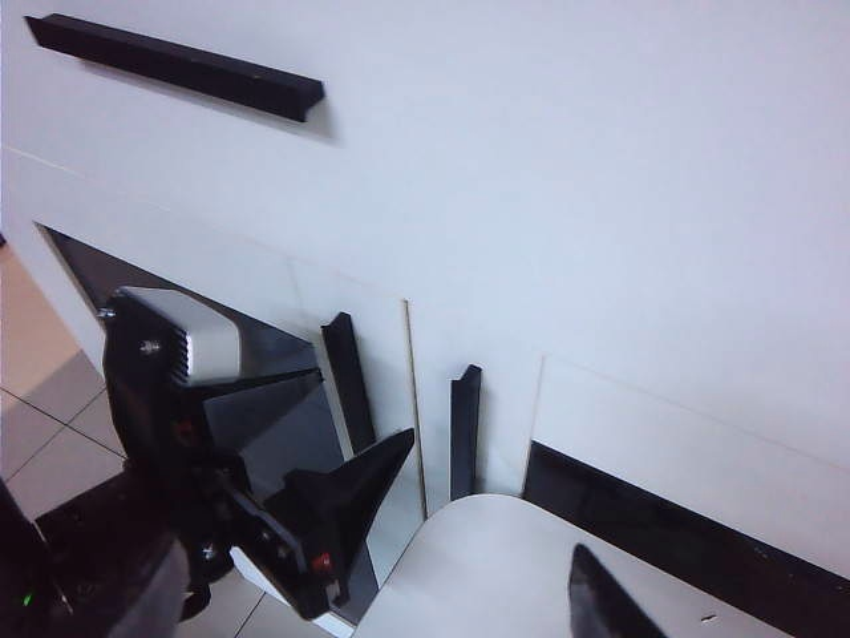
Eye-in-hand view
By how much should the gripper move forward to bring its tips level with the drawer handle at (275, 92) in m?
About 0.165 m.
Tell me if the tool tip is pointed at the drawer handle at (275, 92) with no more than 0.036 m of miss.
No.
